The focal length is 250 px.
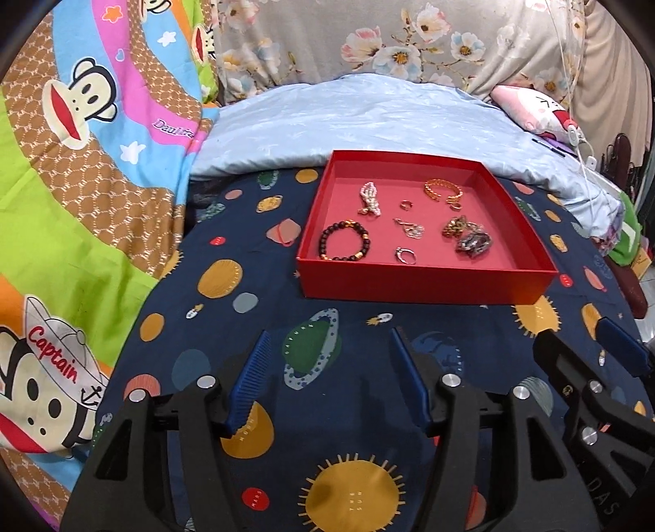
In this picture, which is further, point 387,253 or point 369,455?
point 387,253

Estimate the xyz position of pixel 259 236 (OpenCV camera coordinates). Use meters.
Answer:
(-0.083, -0.036, 0.297)

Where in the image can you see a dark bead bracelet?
[345,240]

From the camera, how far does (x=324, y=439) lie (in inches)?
5.64

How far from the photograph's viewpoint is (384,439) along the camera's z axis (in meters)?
0.14

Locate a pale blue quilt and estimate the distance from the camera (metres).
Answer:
[369, 123], 0.490 metres

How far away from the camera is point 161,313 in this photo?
222 mm

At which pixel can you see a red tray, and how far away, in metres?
(426, 282), 0.189 metres

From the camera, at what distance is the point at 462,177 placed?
34.4 centimetres

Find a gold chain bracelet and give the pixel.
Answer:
(442,192)

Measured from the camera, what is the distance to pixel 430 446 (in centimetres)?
13.1

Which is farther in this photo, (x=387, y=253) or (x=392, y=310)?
(x=387, y=253)

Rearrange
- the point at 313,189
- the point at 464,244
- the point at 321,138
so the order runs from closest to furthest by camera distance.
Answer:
1. the point at 464,244
2. the point at 313,189
3. the point at 321,138

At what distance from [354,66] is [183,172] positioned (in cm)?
92.2

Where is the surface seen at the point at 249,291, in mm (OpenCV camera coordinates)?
(-76, 25, 237)

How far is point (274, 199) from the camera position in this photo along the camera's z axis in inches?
14.00

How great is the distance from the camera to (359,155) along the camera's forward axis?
35.3 cm

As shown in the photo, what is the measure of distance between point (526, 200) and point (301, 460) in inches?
19.00

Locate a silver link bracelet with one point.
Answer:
(473, 242)

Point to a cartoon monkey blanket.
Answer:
(82,164)

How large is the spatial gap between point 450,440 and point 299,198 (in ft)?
1.13

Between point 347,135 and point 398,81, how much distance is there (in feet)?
2.42

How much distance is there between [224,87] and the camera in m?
0.81
